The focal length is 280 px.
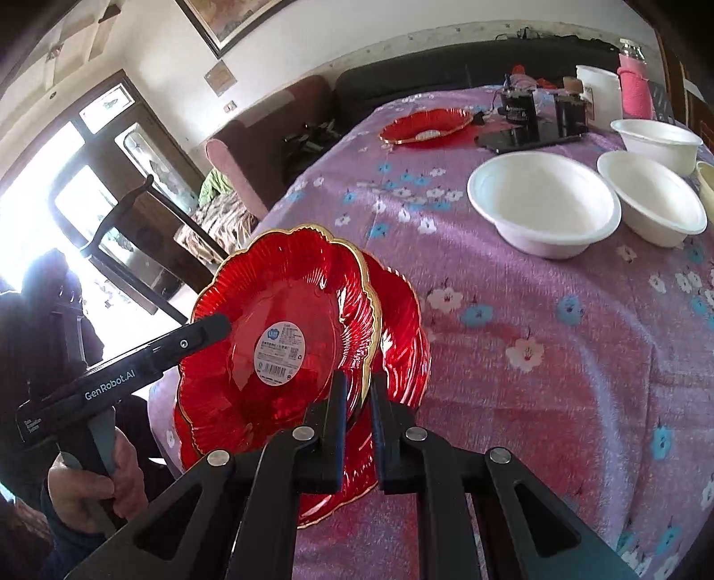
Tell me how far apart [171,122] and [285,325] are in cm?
346.8

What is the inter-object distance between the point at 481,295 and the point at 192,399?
0.741ft

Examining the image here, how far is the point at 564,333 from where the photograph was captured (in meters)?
0.14

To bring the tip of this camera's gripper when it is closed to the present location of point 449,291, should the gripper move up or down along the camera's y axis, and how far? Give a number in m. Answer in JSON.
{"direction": "up", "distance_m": 0.049}

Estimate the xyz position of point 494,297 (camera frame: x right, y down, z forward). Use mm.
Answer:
(103, -8, 181)

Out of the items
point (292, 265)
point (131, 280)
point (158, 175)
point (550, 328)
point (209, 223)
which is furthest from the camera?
point (158, 175)

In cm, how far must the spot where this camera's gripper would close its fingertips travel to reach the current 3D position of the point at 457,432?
7.1

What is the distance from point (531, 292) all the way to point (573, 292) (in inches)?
1.37

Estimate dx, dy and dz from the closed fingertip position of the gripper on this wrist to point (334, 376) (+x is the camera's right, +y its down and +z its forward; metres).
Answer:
(-0.009, -0.008, -0.016)

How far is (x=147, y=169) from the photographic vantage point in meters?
2.12

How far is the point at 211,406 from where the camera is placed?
0.17 metres

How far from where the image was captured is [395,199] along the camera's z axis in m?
0.29

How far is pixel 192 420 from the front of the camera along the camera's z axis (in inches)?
6.23

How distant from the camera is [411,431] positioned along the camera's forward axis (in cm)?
7.9

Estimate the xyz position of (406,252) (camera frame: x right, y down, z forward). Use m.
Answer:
(0.050, -0.052, 0.245)

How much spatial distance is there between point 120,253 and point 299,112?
2.49 m

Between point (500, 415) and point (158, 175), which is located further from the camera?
point (158, 175)

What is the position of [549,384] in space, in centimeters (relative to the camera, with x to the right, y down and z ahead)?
(11.8, 4.5, 12.9)

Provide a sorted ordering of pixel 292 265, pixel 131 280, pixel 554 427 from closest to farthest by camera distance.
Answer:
pixel 554 427 < pixel 292 265 < pixel 131 280

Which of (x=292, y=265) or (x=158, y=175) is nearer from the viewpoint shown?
(x=292, y=265)

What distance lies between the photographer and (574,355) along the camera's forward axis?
0.422 ft

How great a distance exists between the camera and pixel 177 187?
8.159ft

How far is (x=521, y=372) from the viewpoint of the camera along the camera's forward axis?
143 mm

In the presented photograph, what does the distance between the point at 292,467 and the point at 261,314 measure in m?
0.15

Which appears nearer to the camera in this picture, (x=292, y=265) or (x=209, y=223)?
(x=292, y=265)

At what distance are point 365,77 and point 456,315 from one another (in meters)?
1.68

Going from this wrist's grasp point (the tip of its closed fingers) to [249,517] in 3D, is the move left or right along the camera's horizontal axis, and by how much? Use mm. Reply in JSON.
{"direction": "left", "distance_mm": 24}
